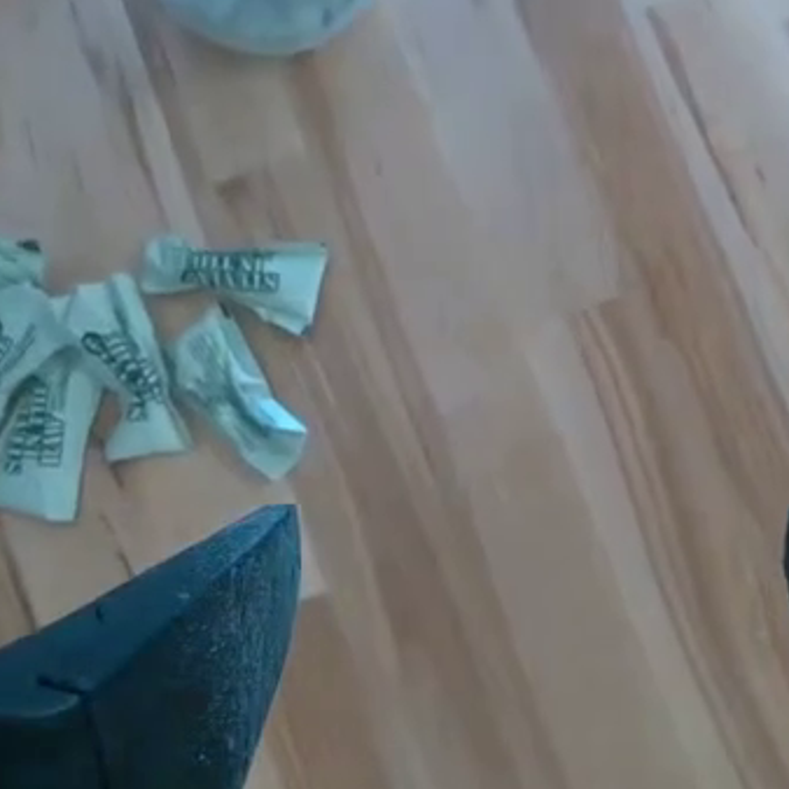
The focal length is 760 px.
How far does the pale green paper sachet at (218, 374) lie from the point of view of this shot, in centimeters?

24.5

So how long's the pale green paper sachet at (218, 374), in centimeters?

5.7

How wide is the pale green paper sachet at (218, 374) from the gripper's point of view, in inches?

0.9

